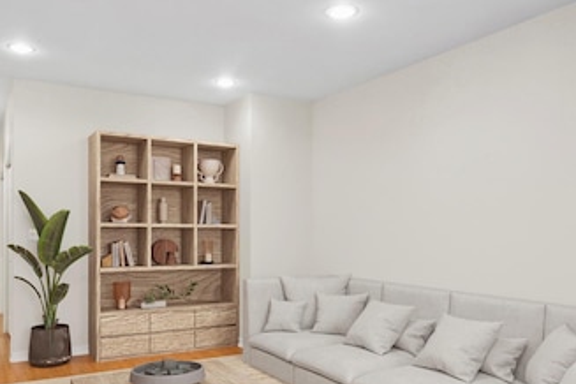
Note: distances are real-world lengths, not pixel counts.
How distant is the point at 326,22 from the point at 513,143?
1473 millimetres

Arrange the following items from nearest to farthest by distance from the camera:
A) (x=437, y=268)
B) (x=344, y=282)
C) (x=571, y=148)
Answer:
(x=571, y=148), (x=437, y=268), (x=344, y=282)

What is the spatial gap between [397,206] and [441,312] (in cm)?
109

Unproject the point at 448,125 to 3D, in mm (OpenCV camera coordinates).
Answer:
(1201, -486, 4143)

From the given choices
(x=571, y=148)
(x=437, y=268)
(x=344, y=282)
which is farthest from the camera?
(x=344, y=282)

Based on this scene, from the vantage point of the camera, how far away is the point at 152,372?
2.72 m

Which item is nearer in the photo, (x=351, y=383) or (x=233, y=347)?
(x=351, y=383)

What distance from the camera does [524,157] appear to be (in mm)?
3575

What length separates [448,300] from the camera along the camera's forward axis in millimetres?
3731

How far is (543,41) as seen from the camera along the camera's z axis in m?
3.52

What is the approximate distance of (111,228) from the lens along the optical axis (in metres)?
5.19

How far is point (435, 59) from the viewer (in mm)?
4297

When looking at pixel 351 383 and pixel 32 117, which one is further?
pixel 32 117

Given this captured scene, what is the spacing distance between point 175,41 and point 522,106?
95.6 inches

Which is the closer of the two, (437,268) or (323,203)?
(437,268)

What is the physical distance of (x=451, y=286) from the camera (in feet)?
13.1

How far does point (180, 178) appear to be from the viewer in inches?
218

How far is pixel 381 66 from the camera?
4561 millimetres

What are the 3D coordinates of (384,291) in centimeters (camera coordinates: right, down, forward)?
(78, 81, 433)

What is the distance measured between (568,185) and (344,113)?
94.6 inches

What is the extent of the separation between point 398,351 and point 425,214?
1.12 metres

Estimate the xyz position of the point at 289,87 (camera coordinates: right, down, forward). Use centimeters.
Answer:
(1, -99, 522)

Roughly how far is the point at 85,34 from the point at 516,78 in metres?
2.94
